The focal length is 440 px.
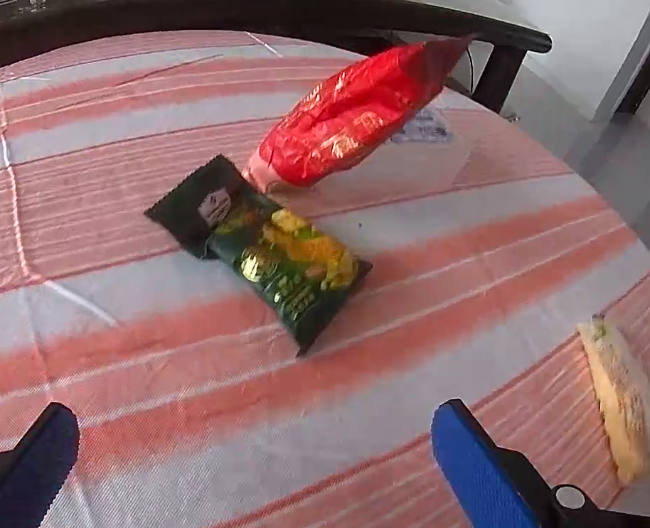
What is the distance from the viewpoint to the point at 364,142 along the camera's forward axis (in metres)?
0.169

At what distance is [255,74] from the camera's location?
287mm

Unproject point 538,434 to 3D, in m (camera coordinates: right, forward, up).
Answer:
(0.097, 0.166, -0.072)

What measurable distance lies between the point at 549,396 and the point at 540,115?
1893 millimetres

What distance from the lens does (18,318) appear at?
134mm

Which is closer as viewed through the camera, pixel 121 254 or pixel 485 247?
pixel 121 254

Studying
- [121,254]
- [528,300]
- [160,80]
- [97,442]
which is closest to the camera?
[97,442]

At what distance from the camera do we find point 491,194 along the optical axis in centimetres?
26.9

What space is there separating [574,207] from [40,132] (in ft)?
1.212

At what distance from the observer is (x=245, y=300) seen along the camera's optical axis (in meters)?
0.169

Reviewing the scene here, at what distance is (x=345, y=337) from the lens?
0.558 feet

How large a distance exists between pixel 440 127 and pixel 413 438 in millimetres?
171

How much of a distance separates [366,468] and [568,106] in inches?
96.15

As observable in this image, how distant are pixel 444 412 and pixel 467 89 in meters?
0.815

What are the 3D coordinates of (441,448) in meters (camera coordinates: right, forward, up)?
(0.033, 0.107, -0.048)

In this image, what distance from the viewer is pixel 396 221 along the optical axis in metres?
0.223

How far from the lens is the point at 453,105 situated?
1.126 feet

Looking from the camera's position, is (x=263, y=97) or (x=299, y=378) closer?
(x=299, y=378)

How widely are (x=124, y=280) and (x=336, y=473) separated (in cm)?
10.8

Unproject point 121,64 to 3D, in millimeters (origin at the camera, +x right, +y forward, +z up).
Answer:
(-138, 263, 145)

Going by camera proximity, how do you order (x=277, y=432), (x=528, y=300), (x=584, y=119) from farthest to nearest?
(x=584, y=119) → (x=528, y=300) → (x=277, y=432)

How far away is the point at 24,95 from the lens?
219mm

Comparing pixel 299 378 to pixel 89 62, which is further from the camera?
pixel 89 62
